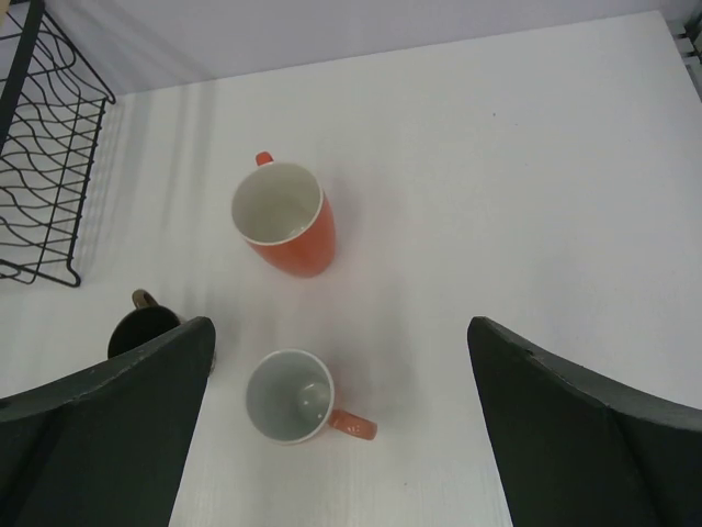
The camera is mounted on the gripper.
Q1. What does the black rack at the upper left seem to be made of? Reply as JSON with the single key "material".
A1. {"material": "metal wire"}

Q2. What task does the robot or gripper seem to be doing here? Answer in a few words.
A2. Probably picking up a mug

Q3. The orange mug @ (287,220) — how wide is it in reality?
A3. About 0.101 m, judging by the image.

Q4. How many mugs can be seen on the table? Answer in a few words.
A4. Three mugs

